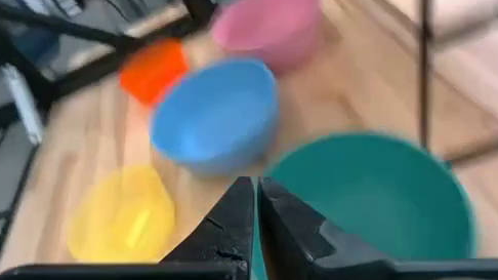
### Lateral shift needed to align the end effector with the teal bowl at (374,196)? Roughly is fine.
Right: 11 cm.

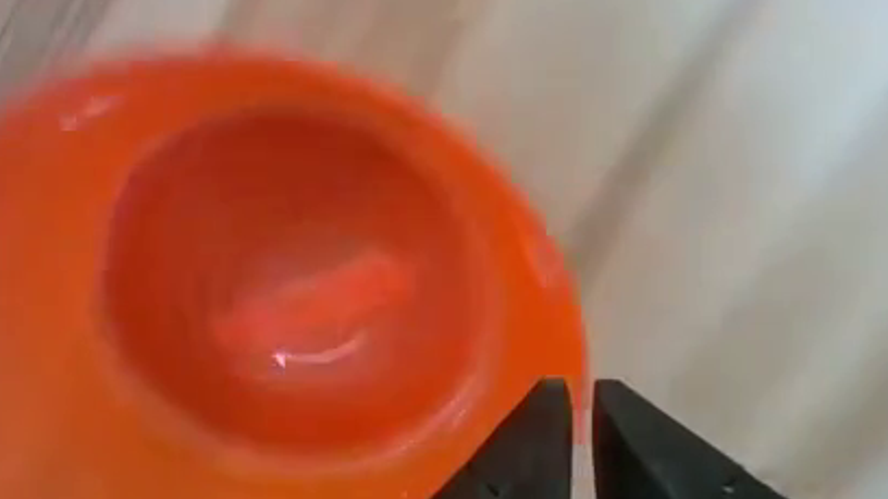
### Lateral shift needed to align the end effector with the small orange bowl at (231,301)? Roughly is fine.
Left: 8 cm.

